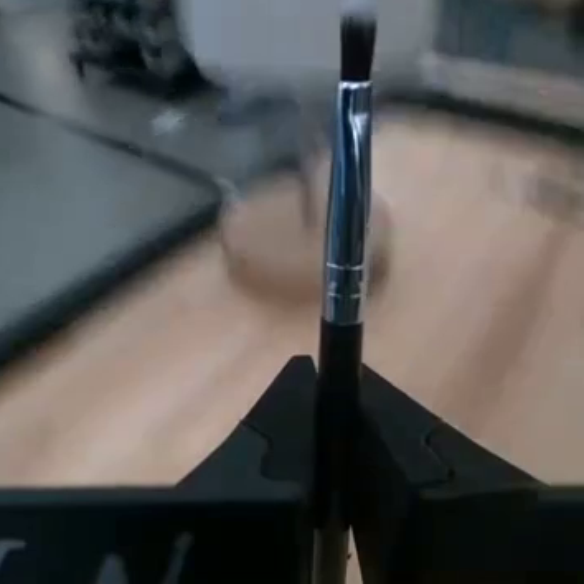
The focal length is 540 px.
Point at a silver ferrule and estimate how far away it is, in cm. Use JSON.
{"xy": [348, 185], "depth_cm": 7.9}
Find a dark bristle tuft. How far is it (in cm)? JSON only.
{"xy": [357, 66], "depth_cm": 7.9}
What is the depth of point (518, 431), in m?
0.311
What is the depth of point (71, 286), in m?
0.402
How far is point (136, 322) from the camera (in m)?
0.395
